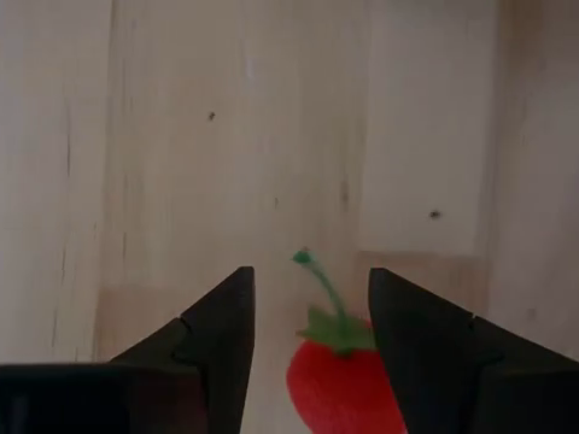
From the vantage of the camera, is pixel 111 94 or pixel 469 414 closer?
pixel 469 414

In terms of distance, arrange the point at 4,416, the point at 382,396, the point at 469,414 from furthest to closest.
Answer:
the point at 382,396 > the point at 469,414 > the point at 4,416

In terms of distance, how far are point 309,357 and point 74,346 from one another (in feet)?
0.291

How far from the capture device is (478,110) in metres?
0.140

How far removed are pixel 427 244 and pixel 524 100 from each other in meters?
0.061

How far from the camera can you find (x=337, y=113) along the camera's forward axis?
0.464 feet

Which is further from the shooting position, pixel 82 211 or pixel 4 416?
pixel 82 211

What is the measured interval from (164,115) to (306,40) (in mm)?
59

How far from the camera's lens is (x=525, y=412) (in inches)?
1.96

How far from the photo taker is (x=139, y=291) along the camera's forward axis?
14.3 cm

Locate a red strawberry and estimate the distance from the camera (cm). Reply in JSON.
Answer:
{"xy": [337, 380], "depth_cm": 13.1}

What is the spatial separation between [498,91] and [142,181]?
13.2 centimetres

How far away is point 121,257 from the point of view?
0.143 metres

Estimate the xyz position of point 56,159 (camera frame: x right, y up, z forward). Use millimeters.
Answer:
(-89, 22, 144)

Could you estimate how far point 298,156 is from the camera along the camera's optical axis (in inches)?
5.59

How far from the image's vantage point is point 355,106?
0.463ft

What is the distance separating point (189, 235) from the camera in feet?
0.469

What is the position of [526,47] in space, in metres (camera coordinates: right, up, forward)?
(0.083, 0.060, 0.140)
